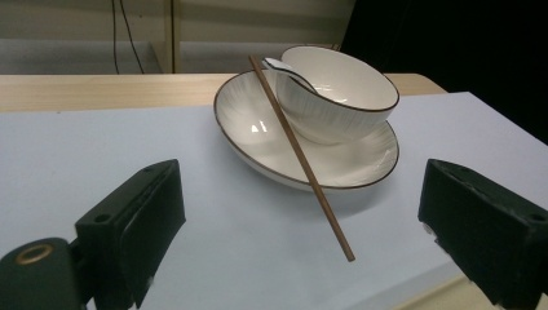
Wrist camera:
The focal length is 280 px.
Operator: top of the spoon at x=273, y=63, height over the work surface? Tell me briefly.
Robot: Its top is 0.089 m up.
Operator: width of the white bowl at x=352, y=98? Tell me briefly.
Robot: 0.098 m
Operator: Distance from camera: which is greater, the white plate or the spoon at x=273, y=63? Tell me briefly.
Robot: The white plate is the more distant one.
